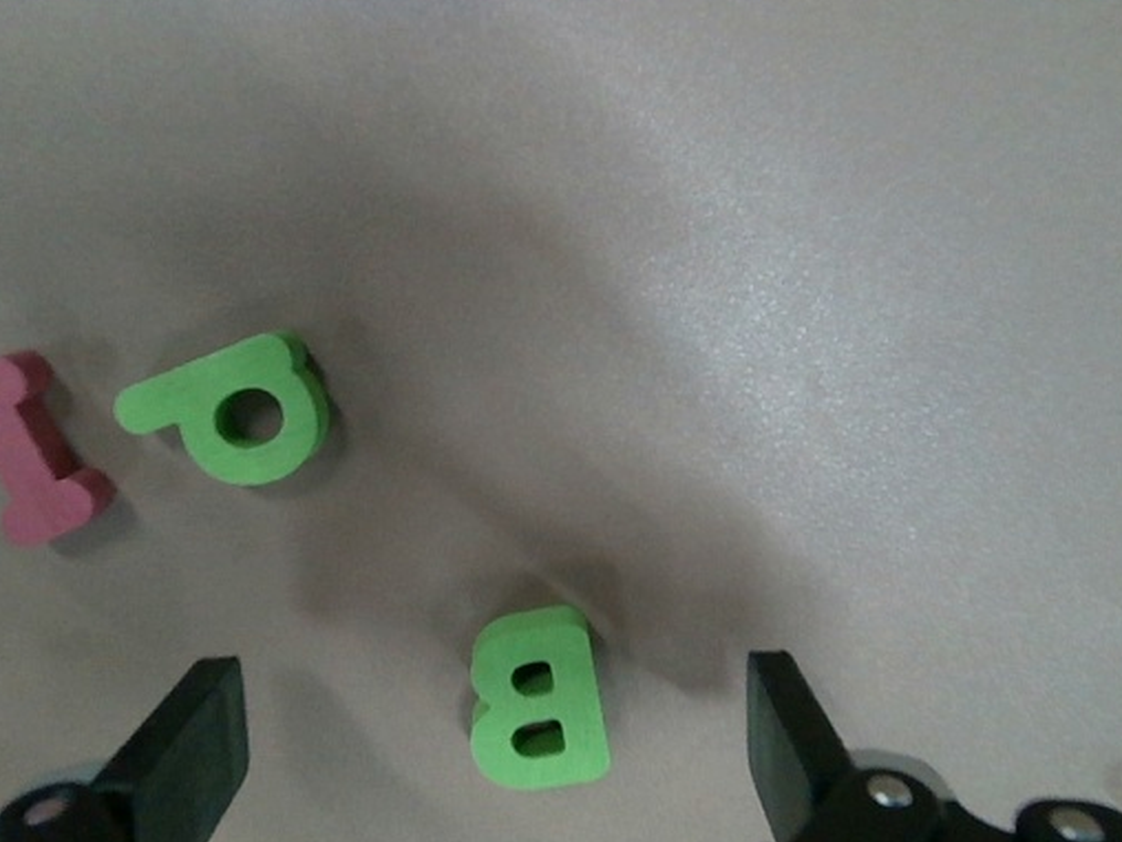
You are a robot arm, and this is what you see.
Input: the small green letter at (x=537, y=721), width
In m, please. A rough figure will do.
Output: 0.02 meters
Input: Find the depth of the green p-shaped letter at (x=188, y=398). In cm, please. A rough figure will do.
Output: 14 centimeters
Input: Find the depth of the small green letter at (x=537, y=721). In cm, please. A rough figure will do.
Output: 15 centimeters
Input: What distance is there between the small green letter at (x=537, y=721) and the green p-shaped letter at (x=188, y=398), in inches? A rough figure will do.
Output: 3 inches
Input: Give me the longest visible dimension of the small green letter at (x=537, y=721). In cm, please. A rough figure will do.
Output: 3 centimeters
